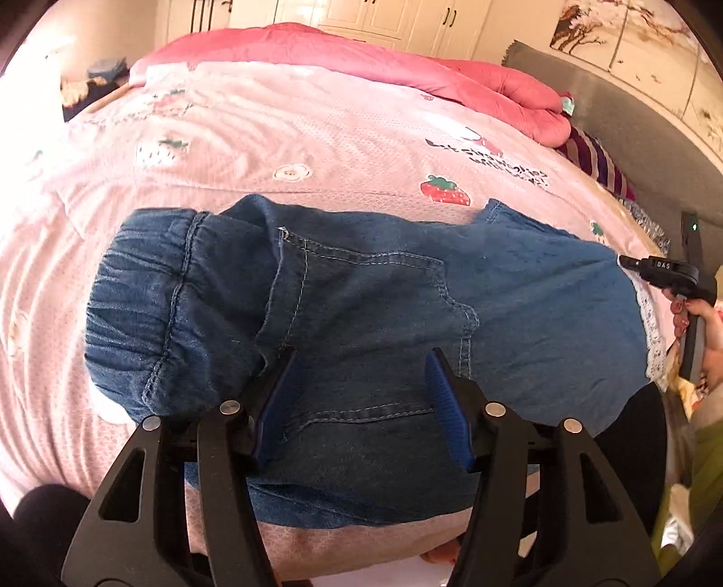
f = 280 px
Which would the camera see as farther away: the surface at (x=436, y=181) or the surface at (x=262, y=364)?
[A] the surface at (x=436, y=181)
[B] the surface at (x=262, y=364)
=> A
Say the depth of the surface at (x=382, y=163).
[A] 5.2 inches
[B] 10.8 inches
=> B
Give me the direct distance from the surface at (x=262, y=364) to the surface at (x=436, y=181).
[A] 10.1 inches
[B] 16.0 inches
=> A
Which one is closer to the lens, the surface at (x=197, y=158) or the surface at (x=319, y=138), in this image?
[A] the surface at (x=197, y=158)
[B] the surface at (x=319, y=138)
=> A
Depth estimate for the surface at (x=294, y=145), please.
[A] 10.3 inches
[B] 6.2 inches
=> A
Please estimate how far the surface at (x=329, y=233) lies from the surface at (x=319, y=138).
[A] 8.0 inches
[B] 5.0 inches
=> A
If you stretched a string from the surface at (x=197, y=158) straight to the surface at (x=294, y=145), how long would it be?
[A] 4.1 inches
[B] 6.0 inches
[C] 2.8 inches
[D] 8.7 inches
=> A
